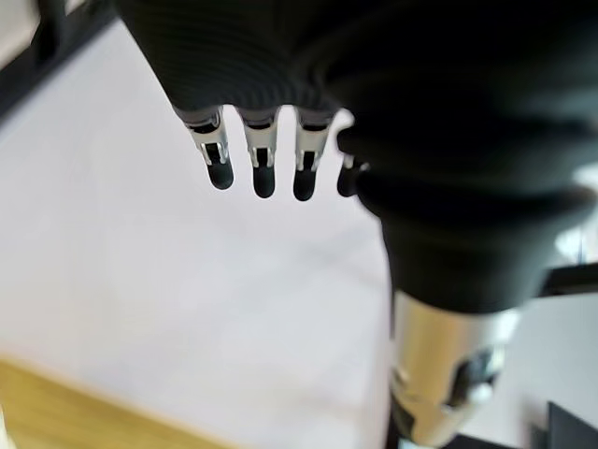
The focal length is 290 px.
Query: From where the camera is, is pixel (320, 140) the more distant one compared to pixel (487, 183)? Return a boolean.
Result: True
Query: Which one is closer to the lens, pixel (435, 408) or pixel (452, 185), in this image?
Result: Pixel (452, 185).
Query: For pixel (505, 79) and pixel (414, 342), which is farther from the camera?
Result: Pixel (414, 342).
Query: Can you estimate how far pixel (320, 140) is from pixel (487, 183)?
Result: Approx. 113 millimeters.
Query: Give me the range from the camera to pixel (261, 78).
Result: Approx. 75 millimeters.
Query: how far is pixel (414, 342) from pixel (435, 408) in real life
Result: Approx. 36 millimeters.
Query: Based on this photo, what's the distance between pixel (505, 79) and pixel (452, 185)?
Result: Approx. 17 millimeters.
